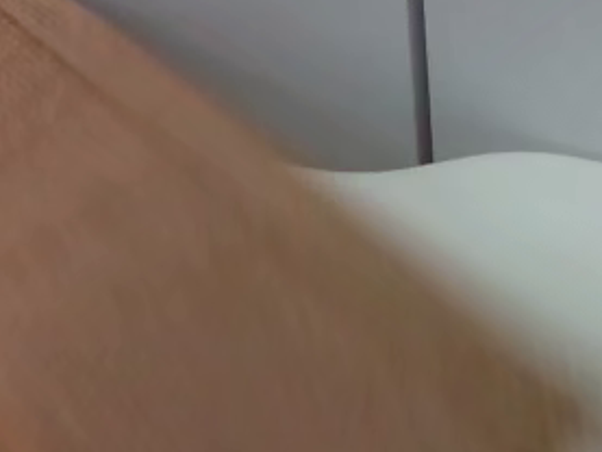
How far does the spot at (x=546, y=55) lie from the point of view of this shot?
The spot at (x=546, y=55) sits about 13.1 in away.

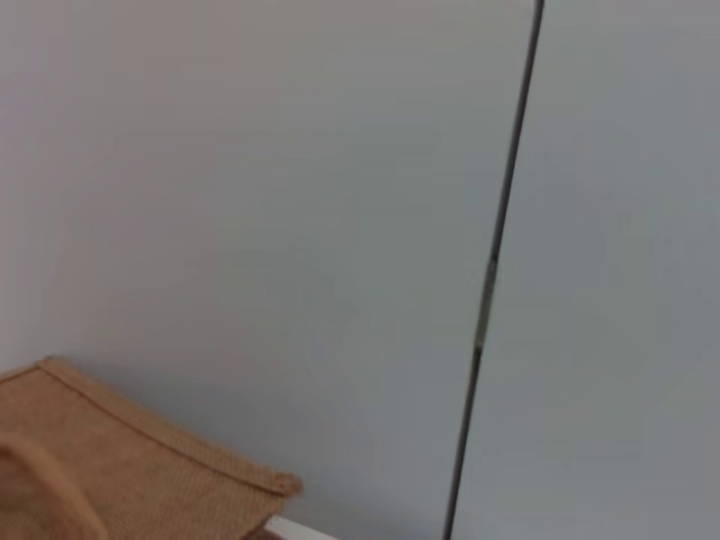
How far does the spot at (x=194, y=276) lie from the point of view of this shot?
The spot at (x=194, y=276) sits about 16.5 in away.

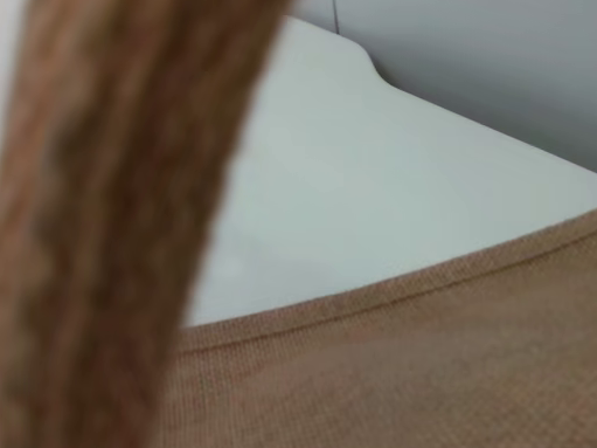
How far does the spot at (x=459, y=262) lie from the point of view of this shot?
The spot at (x=459, y=262) sits about 13.2 in away.

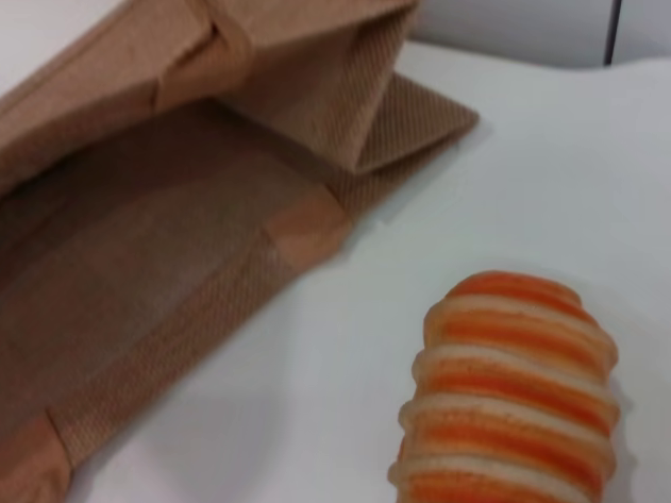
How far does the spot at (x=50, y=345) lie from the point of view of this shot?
The spot at (x=50, y=345) sits about 12.4 in away.

